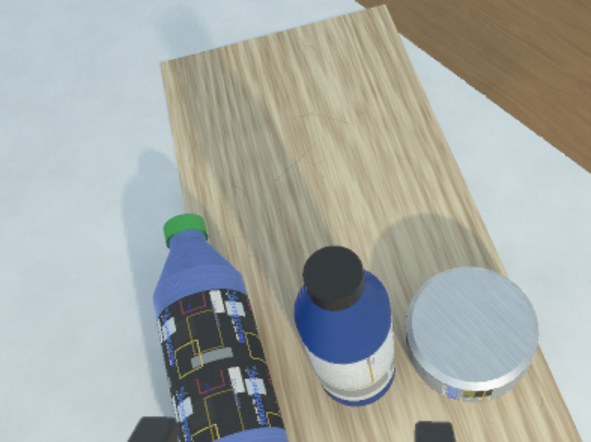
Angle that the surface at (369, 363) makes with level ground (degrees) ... 90 degrees
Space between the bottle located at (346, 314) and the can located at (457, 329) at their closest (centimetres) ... 0.9 cm
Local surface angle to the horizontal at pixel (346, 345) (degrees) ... 65 degrees
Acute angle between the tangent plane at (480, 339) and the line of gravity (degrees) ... 90 degrees
